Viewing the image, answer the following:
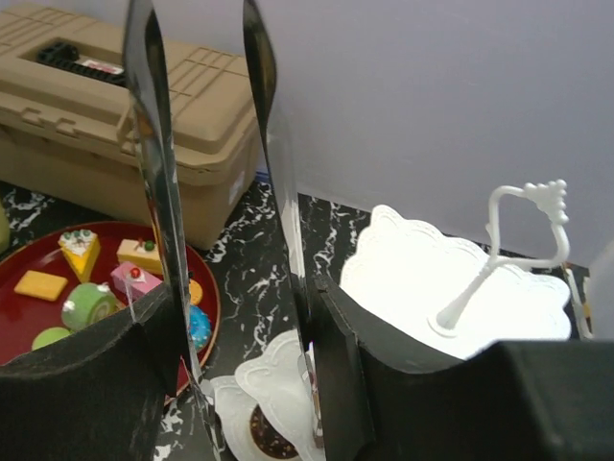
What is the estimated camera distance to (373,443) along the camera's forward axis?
66 millimetres

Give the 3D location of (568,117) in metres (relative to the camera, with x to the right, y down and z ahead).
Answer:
(0.349, -0.151, 0.590)

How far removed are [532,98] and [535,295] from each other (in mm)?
390

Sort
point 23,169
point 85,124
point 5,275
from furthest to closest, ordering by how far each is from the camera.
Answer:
point 23,169
point 5,275
point 85,124

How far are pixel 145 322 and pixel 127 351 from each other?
1.3 cm

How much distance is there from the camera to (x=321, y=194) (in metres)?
0.748

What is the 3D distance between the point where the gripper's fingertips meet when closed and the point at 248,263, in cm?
46.6

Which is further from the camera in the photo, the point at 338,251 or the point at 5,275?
the point at 338,251

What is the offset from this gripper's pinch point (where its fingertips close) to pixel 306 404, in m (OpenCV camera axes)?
(0.021, 0.125, 0.195)

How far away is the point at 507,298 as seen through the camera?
0.961ft

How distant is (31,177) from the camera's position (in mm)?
591

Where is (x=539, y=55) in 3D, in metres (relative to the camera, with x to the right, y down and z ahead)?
(0.291, -0.221, 0.551)

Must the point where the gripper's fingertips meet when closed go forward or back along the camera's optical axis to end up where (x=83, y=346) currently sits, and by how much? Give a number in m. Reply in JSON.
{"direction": "back", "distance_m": 0.070}

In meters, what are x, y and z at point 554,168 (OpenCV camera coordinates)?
(0.358, -0.090, 0.638)

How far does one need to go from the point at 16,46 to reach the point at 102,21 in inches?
6.27

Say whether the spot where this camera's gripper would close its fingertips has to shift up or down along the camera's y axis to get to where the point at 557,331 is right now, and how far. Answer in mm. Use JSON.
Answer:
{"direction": "down", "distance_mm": 46}

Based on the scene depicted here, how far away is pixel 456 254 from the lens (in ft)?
1.025

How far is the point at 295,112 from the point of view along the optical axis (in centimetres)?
66.5

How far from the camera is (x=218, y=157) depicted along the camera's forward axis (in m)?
0.467

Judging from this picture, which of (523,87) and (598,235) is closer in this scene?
(523,87)

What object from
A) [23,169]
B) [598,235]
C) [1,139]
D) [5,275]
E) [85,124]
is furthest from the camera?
[598,235]

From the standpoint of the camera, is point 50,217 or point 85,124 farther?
point 50,217

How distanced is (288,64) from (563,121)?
0.388 m

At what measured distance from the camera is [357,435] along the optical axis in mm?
73

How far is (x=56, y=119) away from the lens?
1.539 feet

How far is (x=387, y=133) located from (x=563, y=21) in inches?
9.67

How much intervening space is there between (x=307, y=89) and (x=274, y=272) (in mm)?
281
